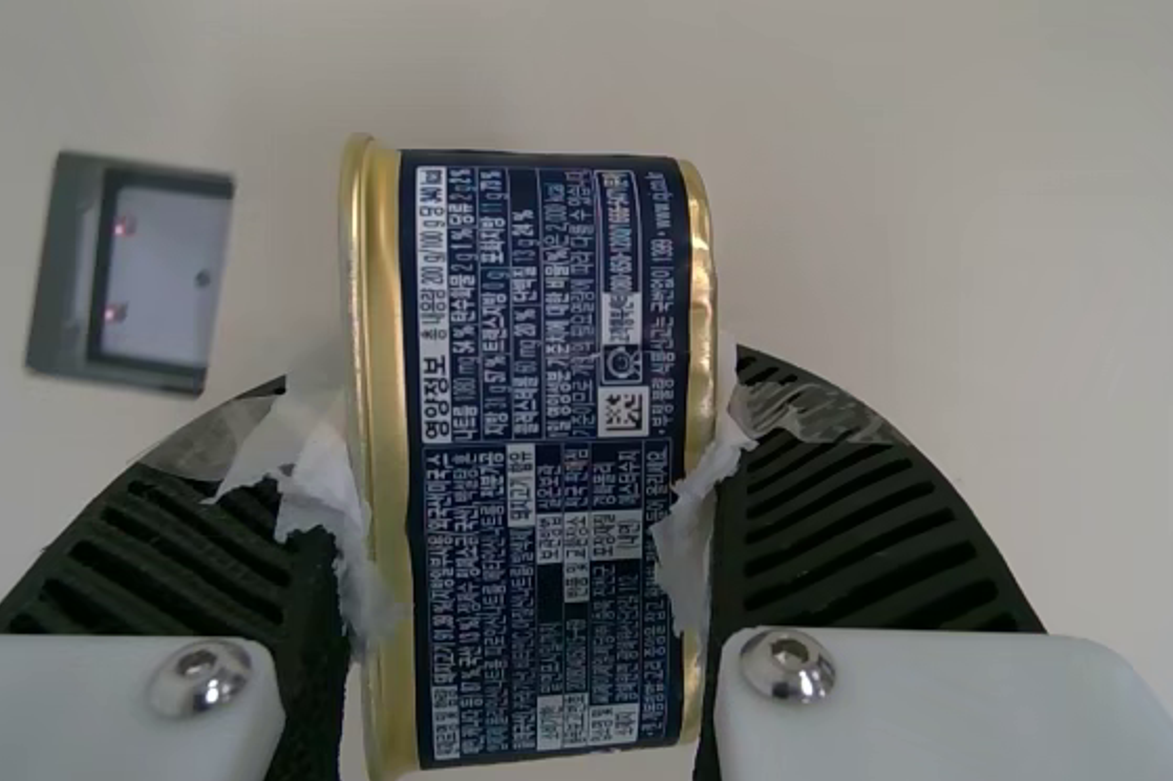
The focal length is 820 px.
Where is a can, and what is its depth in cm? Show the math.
Location: (534, 292)
Opposite edges: (522, 154), (551, 754)
Size in the image = √((551 − 522)² + (754 − 154)²) = 601 px
True size ≈ 8.0 cm
Distance = focal length × true size / size in the image = 820 × 8.0 / 601 = 10.9 cm
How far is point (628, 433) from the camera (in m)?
0.105
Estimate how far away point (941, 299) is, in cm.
23.0
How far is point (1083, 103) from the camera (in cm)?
23.2
